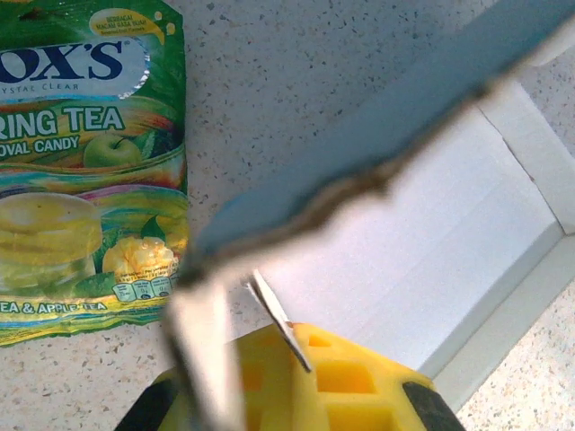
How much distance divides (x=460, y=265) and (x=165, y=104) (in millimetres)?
201

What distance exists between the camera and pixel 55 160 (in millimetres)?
151

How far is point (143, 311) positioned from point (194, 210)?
5.9 cm

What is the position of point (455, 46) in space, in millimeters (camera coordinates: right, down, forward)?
(108, -109, 223)

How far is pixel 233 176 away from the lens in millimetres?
201

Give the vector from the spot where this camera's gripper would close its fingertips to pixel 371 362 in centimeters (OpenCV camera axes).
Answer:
(1.5, -0.5, -2.4)

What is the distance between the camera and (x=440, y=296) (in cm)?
22.4

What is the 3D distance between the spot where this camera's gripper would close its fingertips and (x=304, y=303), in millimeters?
111

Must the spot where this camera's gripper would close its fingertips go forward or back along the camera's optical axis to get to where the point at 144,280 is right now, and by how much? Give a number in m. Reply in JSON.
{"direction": "forward", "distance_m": 0.066}

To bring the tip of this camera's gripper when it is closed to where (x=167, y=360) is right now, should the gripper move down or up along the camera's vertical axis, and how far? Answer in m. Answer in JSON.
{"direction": "down", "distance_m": 0.047}

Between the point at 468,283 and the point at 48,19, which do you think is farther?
the point at 468,283

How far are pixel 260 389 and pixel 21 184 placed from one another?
0.148m

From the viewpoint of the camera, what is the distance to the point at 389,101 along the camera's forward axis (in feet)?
0.702

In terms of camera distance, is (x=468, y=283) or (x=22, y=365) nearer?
(x=22, y=365)

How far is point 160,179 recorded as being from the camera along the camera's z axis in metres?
0.160

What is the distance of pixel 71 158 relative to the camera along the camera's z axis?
15.1cm

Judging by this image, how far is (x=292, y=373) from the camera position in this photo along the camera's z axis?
0.213ft

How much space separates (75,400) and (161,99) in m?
0.164

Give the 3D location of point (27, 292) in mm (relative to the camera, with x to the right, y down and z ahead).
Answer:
(-115, 34, 153)

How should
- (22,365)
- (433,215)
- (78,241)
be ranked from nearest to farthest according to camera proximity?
(78,241) < (22,365) < (433,215)

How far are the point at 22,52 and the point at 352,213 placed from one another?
18.3 centimetres

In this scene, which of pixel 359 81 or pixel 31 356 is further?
pixel 359 81

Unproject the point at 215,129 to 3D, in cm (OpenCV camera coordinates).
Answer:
(-4.1, -4.9, 19.9)

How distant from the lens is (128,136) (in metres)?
0.157

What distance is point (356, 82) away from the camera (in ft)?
0.711

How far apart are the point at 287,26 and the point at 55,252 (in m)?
0.173

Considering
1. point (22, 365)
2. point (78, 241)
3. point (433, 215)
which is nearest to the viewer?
point (78, 241)
